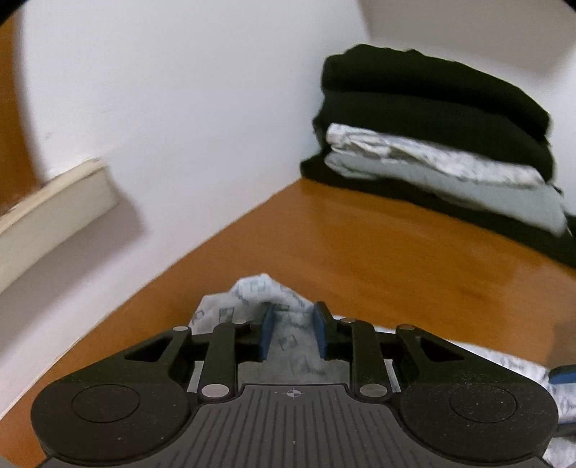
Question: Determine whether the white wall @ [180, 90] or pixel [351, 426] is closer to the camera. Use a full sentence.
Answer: In this photo, of the white wall @ [180, 90] and pixel [351, 426], the one closer to the camera is pixel [351, 426].

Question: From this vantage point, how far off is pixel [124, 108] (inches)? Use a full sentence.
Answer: In camera coordinates, pixel [124, 108] has a depth of 5.6 in.

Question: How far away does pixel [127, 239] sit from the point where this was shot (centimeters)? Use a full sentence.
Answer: Measured from the camera, pixel [127, 239] is 17.6 cm away.

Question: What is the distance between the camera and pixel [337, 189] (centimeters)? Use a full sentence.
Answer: Pixel [337, 189] sits 32.2 cm from the camera.

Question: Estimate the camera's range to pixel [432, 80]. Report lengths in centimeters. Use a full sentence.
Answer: Seen from the camera, pixel [432, 80] lies at a depth of 23.9 cm.

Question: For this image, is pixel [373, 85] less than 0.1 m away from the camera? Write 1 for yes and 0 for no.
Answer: 0

